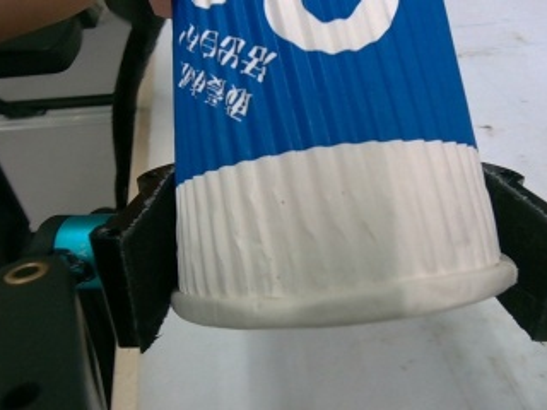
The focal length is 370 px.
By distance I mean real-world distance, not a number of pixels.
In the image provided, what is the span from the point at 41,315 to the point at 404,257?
60 mm

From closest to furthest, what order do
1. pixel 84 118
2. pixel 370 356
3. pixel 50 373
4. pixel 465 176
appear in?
pixel 50 373
pixel 465 176
pixel 370 356
pixel 84 118

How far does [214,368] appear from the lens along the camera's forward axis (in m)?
0.174

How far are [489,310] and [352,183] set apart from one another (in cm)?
16.5

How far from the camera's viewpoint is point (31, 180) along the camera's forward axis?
3.734 feet

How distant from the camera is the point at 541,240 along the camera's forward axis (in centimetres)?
7.5

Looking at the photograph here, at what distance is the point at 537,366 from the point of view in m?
0.166

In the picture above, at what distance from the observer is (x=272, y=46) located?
0.229 feet

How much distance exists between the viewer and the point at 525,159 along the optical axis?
0.844 ft

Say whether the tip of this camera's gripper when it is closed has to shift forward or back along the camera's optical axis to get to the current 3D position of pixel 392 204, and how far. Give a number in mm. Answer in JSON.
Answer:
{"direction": "back", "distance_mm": 46}

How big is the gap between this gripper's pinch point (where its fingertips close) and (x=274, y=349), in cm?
9.3

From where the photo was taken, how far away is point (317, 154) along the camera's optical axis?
0.219 ft

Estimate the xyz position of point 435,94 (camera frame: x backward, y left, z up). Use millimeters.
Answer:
(-71, -32, 22)

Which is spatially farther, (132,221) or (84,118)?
(84,118)

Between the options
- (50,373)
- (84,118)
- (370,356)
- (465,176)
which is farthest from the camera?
(84,118)

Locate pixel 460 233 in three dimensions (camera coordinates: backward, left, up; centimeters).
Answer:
(-6.9, -3.6, -0.5)

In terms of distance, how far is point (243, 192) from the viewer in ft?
0.230

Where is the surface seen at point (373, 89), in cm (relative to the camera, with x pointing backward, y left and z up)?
(-6.8, -1.9, 2.1)

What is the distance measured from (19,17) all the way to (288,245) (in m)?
0.295

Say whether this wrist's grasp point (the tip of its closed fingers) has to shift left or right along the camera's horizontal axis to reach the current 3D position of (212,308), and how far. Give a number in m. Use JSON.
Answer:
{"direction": "left", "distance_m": 0.027}

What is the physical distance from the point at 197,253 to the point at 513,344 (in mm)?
174

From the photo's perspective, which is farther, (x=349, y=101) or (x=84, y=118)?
(x=84, y=118)

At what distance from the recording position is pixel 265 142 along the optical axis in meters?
0.069

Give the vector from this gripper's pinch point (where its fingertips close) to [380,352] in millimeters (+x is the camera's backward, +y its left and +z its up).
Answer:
(-63, -36, -64)

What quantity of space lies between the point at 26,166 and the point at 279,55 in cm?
134.7
